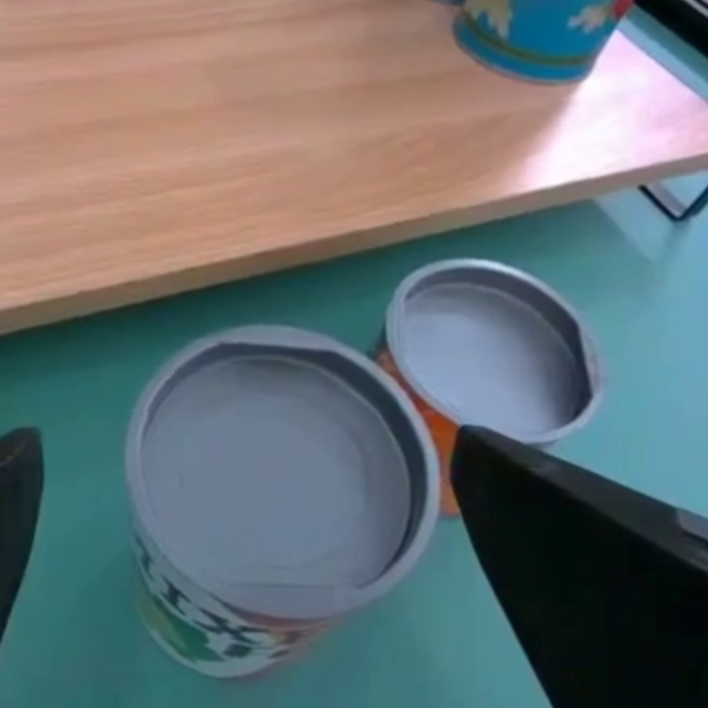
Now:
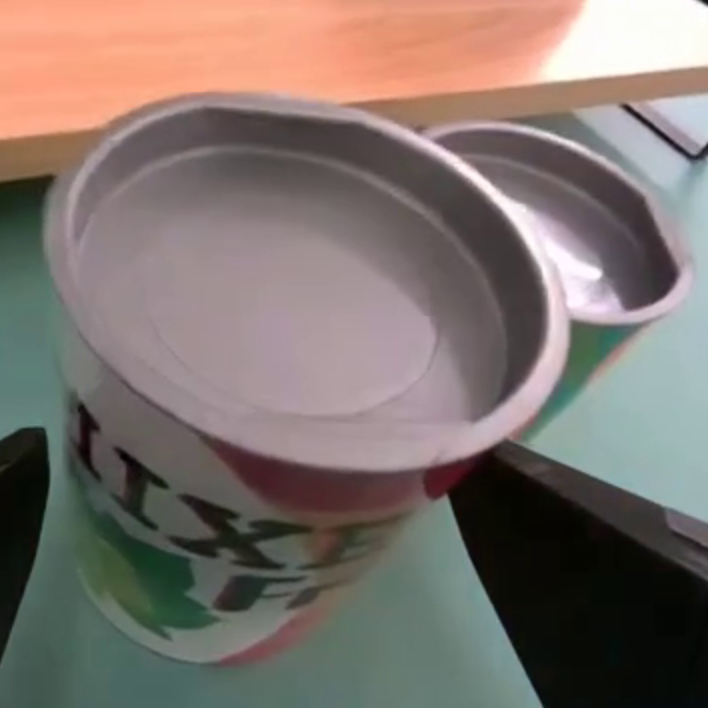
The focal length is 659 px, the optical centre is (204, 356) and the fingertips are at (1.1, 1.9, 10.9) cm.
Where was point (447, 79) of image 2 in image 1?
[443, 197]
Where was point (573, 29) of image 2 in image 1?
[561, 128]
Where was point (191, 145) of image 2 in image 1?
[220, 358]
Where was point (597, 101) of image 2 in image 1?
[575, 200]
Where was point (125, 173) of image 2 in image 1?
[176, 382]
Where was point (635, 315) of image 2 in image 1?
[555, 432]
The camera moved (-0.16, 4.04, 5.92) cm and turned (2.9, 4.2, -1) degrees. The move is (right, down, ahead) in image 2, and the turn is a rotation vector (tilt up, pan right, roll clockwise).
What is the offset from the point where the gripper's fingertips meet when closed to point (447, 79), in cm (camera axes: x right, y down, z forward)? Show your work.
Same point in image 1: (443, 197)
Lens distortion: small
Without the rotation = (443, 197) rotated by (-2.9, -4.2, 1) degrees = (390, 239)
Disparity in y = 239 − 79 = 160 px
Pixels from centre = 239 − 356 = -117 px
Depth = (focal length × move down − pixels from centre × move ahead) / disparity = (659 × 4.04 − (-117) × 5.92) / 160 = (2662.36 − (-692.64)) / 160 = 3355 / 160 = 21.0 cm
Right of the camera = (x − centre x) × depth / focal length = (447 − 204) × 21.0 / 659 = 7.7 cm
Down from the camera = (y − centre y) × depth / focal length = (79 − 356) × 21.0 / 659 = -8.8 cm
Offset = (right, down, depth) − fingertips = (7.7, -8.8, 21.0) − (1.1, 1.9, 10.9) = (6.6, -10.7, 10.1) cm
If I closed now, would that point be between the fingertips? no
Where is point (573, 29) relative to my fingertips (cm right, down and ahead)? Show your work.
Same point in image 1: (561, 128)
Lens distortion: small
Without the rotation = (561, 128) rotated by (-2.9, -4.2, 1) degrees = (499, 178)
Disparity in y = 178 − 29 = 149 px
Pixels from centre = 178 − 356 = -178 px
Depth = (focal length × move down − pixels from centre × move ahead) / disparity = (659 × 4.04 − (-178) × 5.92) / 149 = (2662.36 − (-1053.76)) / 149 = 3716.12 / 149 = 24.9 cm
Right of the camera ≈ 14.1 cm
Down from the camera ≈ -12.5 cm
Offset = (right, down, depth) − fingertips = (14.1, -12.5, 24.9) − (1.1, 1.9, 10.9) = (13.0, -14.4, 14.0) cm
If I closed now, would that point be between the fingertips? no
